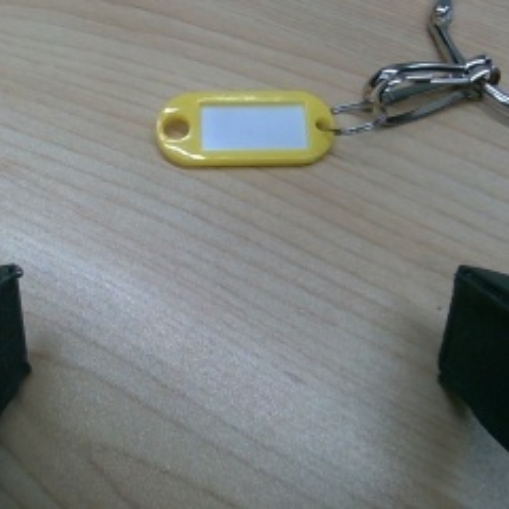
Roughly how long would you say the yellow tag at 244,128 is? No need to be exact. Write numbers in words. Five centimetres.
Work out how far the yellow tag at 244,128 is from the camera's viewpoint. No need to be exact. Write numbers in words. Twelve centimetres.
